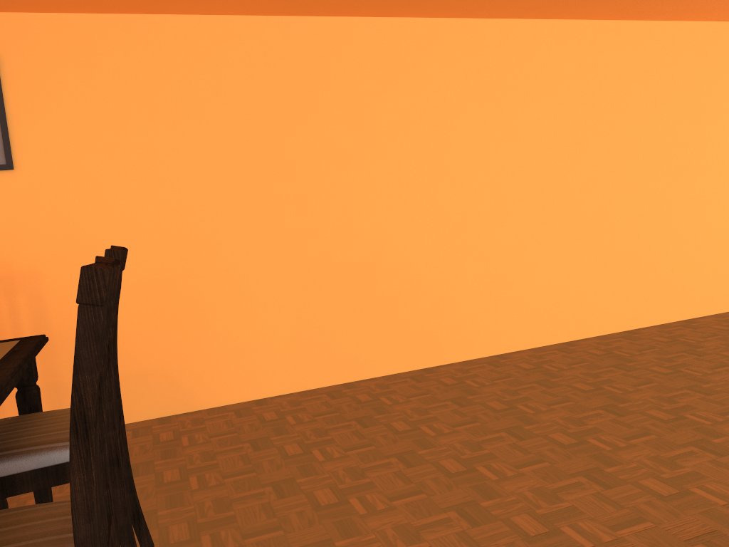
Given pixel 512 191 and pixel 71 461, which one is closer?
pixel 71 461

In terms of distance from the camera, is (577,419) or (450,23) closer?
(577,419)

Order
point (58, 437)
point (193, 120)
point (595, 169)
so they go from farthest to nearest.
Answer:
1. point (595, 169)
2. point (193, 120)
3. point (58, 437)

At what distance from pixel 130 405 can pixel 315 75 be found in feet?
5.52

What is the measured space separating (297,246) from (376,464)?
119cm

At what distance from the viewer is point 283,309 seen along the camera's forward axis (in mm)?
2922

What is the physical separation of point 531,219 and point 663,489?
183cm

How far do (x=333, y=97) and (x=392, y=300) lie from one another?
1.00m

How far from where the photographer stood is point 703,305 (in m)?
3.78

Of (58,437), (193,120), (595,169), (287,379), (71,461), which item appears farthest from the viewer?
(595,169)

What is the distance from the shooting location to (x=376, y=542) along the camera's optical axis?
1.59 metres

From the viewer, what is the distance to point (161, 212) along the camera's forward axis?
8.90 feet

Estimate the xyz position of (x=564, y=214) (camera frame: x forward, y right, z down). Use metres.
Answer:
(3.40, 1.08, -0.32)

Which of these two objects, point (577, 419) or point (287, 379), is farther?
point (287, 379)

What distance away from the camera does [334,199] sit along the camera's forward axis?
2.97 meters

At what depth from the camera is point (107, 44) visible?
2.60 meters

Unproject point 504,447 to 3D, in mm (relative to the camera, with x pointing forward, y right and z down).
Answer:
(2108, 467, 581)

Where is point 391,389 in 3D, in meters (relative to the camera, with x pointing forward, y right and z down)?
(2.88, 0.12, 0.53)

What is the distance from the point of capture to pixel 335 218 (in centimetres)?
298

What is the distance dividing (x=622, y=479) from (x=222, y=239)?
1.85m

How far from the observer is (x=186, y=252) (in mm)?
2760

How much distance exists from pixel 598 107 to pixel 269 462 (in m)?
2.56

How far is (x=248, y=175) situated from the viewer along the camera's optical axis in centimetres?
283
